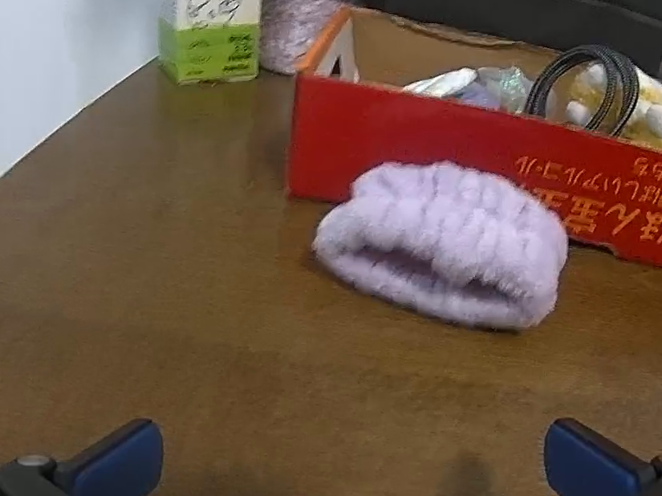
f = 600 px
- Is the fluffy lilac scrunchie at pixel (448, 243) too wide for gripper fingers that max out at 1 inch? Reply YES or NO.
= YES
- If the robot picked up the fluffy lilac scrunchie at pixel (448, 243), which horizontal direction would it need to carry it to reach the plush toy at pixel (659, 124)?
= right
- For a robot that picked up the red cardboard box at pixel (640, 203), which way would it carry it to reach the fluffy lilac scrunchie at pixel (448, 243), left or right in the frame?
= left
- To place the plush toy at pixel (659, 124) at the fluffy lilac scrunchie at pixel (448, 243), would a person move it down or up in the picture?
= down
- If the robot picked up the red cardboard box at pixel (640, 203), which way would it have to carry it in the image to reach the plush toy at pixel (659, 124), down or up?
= up
